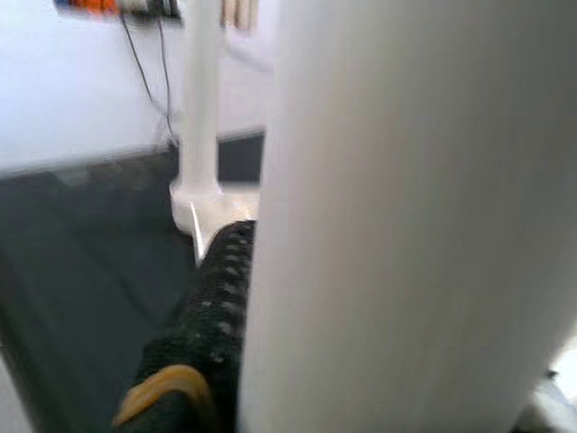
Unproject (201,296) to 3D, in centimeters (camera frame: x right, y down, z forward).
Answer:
(-1.8, 1.7, 7.4)

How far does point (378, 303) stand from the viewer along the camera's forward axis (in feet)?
0.202

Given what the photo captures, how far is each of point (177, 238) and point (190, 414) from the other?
317 mm

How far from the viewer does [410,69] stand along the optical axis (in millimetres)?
50

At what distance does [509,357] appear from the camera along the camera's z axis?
6.5 cm

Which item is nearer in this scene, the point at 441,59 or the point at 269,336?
the point at 441,59

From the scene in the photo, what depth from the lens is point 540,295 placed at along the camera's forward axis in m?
0.060

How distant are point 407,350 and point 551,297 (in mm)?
25

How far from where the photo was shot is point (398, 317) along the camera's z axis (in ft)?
0.203

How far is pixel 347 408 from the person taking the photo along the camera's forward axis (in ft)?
0.227

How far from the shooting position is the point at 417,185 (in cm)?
5.5

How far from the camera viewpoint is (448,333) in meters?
0.062

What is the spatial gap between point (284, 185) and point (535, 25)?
0.042 m

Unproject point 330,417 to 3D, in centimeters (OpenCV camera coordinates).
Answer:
(0.8, 3.9, 7.0)

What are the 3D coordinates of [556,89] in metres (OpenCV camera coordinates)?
(0.036, -0.016, 0.049)

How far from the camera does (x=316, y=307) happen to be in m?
0.065

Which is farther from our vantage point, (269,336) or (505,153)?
(269,336)
